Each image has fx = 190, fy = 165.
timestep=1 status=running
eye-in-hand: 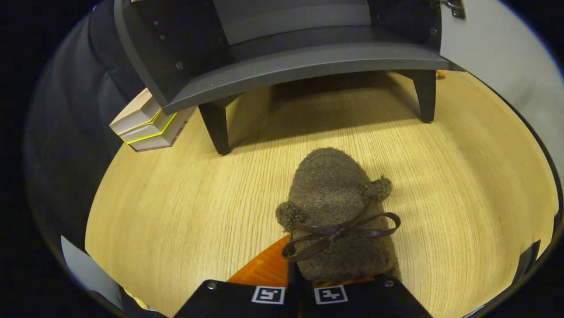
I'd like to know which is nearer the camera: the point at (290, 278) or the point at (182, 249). The point at (290, 278), it seems.
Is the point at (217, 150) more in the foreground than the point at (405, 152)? No
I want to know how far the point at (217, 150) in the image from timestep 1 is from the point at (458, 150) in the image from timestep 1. Approximately 302 mm.
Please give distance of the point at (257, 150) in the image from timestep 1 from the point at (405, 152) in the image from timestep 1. approx 175 mm
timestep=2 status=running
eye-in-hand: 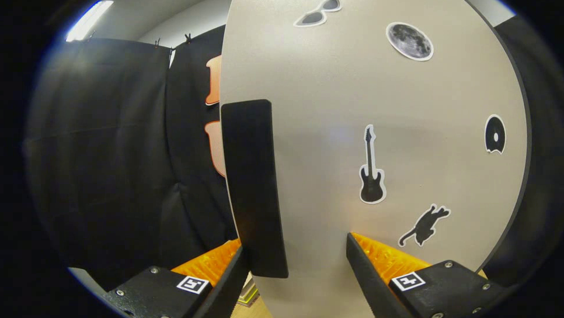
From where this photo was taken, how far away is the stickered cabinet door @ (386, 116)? It's 119 mm away.
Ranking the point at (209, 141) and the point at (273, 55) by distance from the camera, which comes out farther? The point at (209, 141) is more distant.
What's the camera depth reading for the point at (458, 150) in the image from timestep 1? Roughly 150 mm.
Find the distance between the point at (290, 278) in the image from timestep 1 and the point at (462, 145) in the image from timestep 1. 241 mm or so.
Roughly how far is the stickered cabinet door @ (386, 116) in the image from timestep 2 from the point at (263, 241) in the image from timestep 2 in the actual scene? I'd say 133 mm.
